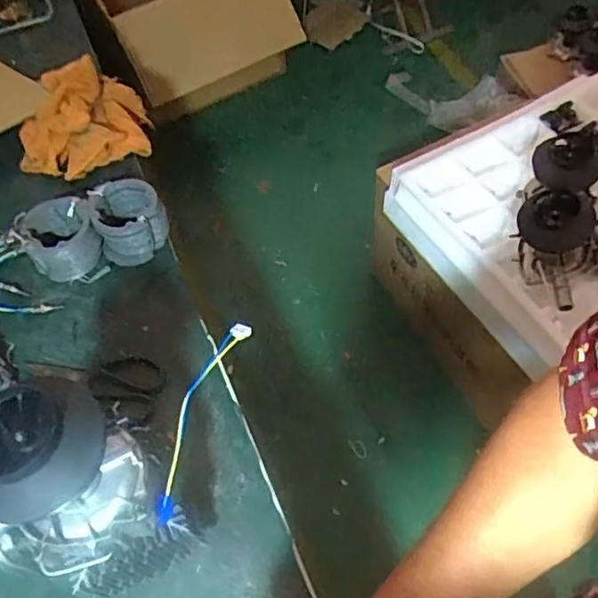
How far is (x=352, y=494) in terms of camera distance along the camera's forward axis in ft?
4.650

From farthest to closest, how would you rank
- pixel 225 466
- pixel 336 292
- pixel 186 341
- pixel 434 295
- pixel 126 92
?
pixel 336 292
pixel 434 295
pixel 126 92
pixel 186 341
pixel 225 466

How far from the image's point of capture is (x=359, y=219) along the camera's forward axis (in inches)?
72.31

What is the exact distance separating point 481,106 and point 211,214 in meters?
0.987

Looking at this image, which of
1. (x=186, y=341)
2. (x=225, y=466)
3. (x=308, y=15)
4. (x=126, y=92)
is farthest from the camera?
(x=308, y=15)

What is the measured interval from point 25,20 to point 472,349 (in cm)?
119.2

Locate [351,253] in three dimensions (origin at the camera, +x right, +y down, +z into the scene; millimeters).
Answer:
(163, -143, 1836)

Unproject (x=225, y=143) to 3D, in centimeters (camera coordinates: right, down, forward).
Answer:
(-24.7, -52.3, 197.7)

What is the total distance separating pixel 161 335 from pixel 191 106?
1.236 m

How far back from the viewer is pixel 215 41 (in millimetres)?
1779

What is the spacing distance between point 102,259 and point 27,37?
2.045 feet

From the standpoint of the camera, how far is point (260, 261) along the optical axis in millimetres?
1809

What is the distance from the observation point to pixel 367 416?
57.92 inches

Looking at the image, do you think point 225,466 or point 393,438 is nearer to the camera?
point 225,466

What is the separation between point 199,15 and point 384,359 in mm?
1099

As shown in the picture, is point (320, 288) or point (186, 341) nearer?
point (186, 341)

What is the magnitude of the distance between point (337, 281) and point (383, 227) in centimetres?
23.8

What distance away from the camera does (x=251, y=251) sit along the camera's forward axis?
1.834 m

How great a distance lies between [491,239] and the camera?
3.397 feet

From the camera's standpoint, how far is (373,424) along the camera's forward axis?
147.1 cm

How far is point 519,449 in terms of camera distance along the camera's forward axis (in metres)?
0.378

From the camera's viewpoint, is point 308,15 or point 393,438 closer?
point 393,438

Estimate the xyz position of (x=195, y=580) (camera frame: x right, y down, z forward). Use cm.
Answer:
(-11.6, 31.6, 65.8)
